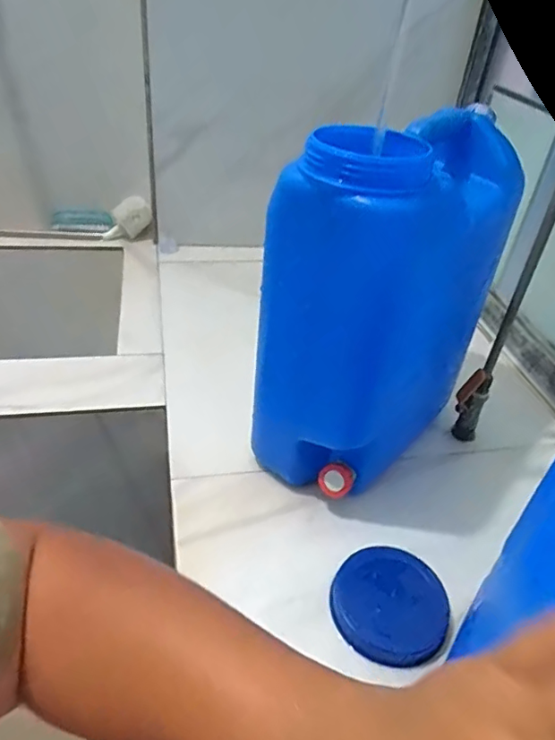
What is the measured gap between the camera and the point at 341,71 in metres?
1.213

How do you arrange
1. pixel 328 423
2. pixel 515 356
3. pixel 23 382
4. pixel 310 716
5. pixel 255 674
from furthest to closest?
1. pixel 515 356
2. pixel 23 382
3. pixel 328 423
4. pixel 255 674
5. pixel 310 716

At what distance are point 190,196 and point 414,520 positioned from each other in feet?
2.886

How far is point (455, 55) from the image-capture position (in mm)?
1134

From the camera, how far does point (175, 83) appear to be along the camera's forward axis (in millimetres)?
1031

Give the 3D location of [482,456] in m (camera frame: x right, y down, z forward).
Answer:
(0.299, 0.126, 0.786)

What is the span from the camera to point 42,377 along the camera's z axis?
2.743 ft

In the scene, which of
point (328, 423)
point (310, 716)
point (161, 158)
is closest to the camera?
point (310, 716)

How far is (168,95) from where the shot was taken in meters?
1.038

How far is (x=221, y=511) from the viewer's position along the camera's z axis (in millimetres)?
667

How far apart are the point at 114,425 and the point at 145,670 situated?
0.591 meters

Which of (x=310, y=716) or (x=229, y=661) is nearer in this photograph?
(x=310, y=716)

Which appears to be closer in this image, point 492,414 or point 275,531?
point 275,531

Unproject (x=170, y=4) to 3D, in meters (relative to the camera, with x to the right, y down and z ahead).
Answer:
(-0.182, -0.622, 0.920)

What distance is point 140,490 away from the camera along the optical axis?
856mm

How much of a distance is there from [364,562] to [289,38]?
1024 mm

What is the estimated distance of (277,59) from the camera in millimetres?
1115

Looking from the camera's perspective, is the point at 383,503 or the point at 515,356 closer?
the point at 383,503

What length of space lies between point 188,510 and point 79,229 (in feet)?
2.598

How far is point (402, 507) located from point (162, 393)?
0.386 meters

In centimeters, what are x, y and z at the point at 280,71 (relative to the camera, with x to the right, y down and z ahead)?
(0.7, -62.5, 113.2)

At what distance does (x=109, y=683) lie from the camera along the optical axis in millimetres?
244

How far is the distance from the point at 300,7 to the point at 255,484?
37.08 inches
